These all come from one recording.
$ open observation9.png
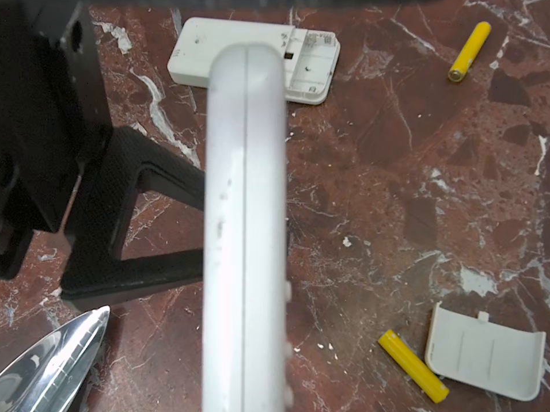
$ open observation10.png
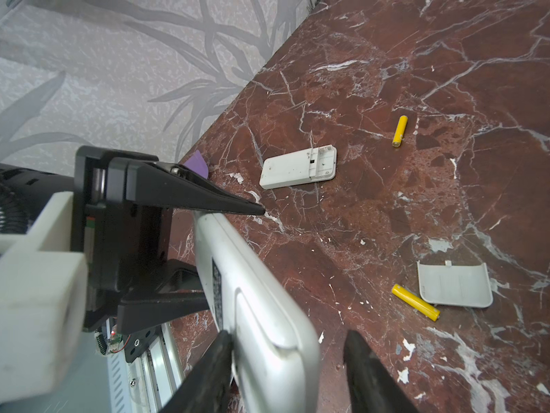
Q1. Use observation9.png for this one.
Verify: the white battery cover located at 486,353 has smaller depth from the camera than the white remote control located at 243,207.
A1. no

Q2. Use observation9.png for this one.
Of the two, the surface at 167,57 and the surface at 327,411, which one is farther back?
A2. the surface at 167,57

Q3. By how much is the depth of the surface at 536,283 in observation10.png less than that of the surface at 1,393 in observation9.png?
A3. 42mm

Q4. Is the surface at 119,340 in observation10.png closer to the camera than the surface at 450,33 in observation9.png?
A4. no

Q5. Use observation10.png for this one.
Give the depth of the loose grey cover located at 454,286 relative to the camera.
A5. ~213mm

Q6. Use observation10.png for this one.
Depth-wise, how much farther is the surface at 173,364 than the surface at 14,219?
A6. ~206mm

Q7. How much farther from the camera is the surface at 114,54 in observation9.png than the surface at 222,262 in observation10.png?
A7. 249mm

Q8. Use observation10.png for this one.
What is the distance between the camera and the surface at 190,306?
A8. ~150mm

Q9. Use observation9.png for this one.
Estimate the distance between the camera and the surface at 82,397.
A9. ~240mm

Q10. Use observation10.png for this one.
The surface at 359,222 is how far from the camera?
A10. ~292mm

